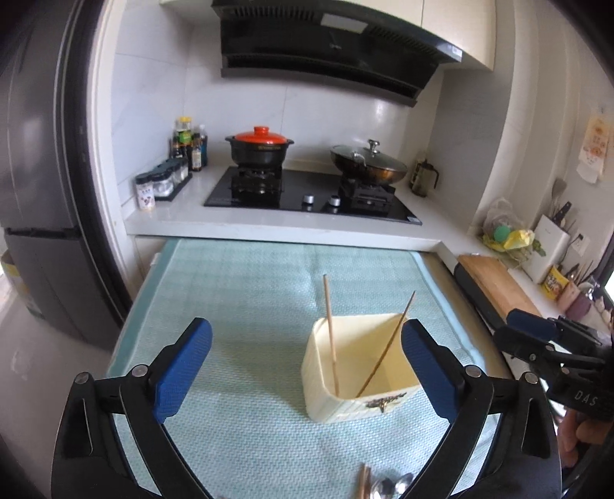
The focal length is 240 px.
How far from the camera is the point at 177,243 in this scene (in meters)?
0.606

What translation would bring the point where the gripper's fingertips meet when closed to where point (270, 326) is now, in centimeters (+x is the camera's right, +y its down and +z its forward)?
(-6.9, 10.7, 32.1)

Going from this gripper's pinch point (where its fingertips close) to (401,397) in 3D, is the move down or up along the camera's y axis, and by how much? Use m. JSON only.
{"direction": "down", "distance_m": 0.163}

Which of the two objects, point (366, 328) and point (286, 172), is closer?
point (366, 328)

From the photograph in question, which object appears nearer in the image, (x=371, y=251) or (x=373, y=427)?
(x=373, y=427)

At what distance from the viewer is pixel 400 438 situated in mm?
282

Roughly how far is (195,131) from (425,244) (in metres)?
1.052

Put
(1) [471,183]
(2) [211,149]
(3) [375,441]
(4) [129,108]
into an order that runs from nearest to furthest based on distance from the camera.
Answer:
(3) [375,441], (4) [129,108], (1) [471,183], (2) [211,149]

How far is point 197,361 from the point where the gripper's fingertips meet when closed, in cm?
6.3

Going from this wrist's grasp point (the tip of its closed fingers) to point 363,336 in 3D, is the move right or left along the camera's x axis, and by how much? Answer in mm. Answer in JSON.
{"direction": "right", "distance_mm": 93}

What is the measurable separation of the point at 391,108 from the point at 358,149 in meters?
0.404

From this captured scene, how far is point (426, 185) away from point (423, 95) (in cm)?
49.2

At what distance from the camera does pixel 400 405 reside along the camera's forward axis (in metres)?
0.335

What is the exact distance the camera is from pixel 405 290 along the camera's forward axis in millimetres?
592

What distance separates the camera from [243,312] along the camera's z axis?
18.33 inches

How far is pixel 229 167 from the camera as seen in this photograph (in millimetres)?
1000

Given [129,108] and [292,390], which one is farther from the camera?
[129,108]

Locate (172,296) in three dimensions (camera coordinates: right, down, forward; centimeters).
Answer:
(-29.5, 9.3, 46.3)

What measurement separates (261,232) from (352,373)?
429 mm

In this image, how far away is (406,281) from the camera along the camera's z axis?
618 mm

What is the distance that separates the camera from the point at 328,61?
0.714 metres

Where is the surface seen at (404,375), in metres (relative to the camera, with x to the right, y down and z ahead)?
(0.160, 0.194, 0.323)

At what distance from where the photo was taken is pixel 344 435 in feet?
0.942

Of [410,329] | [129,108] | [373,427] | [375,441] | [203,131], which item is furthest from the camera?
[203,131]

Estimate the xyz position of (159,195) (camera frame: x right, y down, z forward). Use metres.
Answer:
(-0.488, -0.198, 0.666)

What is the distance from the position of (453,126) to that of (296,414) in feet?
4.126

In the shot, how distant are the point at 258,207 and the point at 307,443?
0.627 meters
